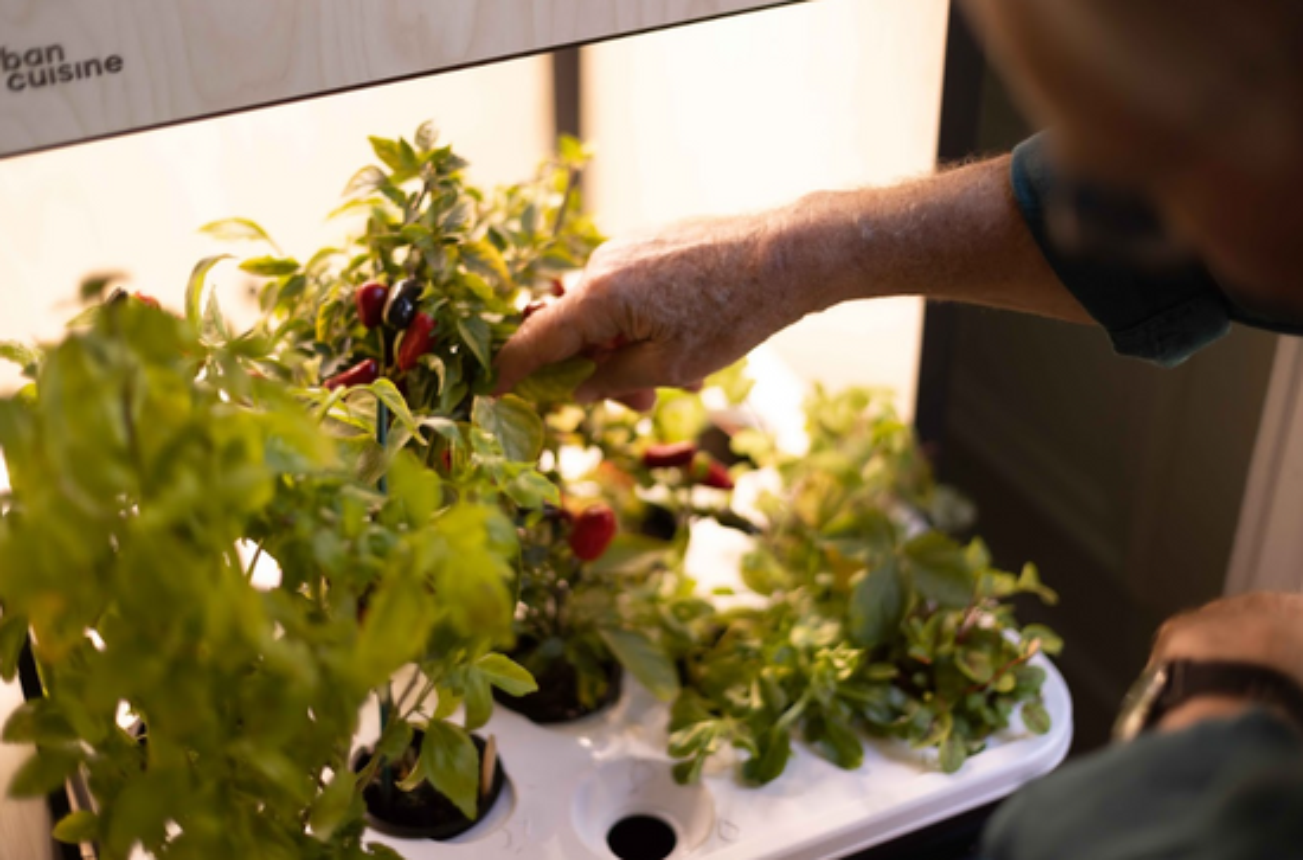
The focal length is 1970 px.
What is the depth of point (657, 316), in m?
0.982
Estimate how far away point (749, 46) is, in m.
1.313
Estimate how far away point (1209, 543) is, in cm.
129.4
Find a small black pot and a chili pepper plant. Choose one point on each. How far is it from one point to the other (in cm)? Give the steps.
Small black pot: at (425, 804), depth ≈ 95.5 cm
Chili pepper plant: at (439, 406), depth ≈ 91.0 cm
Offset in the image plane ≈ 19.3 cm
Depth offset = 95.5 - 91.0 = 4.5 cm
Straight-line distance = sqrt(offset in the image plane^2 + depth offset^2) = sqrt(19.3^2 + 4.5^2) = 19.8 cm
